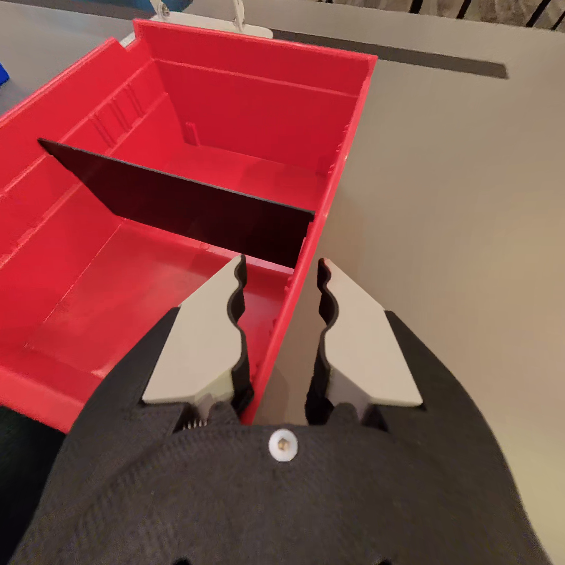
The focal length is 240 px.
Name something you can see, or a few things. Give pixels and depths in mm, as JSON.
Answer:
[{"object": "black divider", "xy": [183, 202], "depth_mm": 172}, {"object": "grey table", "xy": [443, 214], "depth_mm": 250}, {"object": "red bin", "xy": [244, 91], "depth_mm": 223}, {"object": "dark strip", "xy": [397, 58], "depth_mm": 384}]

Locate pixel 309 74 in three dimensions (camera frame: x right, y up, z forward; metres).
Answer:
(0.023, 0.174, 0.198)

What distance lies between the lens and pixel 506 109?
32.8 cm

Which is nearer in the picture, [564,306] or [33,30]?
[564,306]

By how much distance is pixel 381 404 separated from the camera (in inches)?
2.43

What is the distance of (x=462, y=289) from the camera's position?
214 mm

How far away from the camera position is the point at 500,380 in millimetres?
182

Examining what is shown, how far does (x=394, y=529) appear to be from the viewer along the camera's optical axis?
3.9 cm

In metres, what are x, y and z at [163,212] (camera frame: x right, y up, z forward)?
(-0.096, 0.056, 0.191)

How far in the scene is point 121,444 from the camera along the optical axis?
0.053 meters

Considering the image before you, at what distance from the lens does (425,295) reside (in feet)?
0.694

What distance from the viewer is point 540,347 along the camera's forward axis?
192 millimetres

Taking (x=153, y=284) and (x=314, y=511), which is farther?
(x=153, y=284)

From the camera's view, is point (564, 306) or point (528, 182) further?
point (528, 182)

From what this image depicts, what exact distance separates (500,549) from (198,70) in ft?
1.054

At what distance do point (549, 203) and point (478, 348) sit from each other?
7.93 inches

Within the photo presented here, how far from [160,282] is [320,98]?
21.4cm

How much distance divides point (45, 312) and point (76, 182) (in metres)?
0.108
